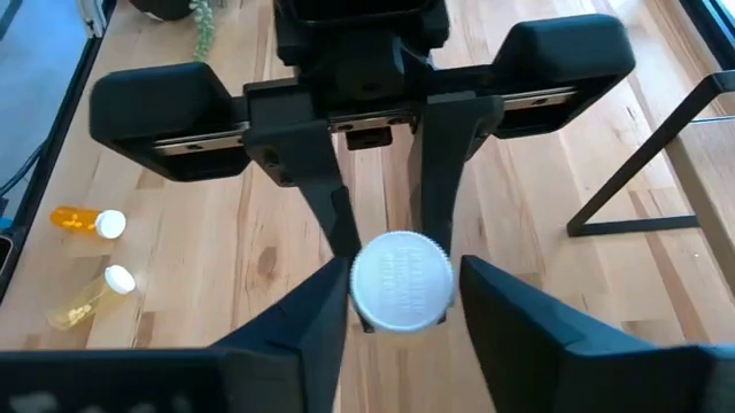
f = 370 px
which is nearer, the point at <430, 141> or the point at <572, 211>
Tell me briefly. It looks like the point at <430, 141> is nearer.
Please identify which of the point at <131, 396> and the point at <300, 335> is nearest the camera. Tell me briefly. I'd say the point at <131, 396>.
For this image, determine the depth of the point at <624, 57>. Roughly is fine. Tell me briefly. The point at <624, 57> sits about 137 mm away.
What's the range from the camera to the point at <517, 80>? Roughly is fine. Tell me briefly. 149 mm from the camera.
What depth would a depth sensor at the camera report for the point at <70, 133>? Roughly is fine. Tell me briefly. 423 mm or so.
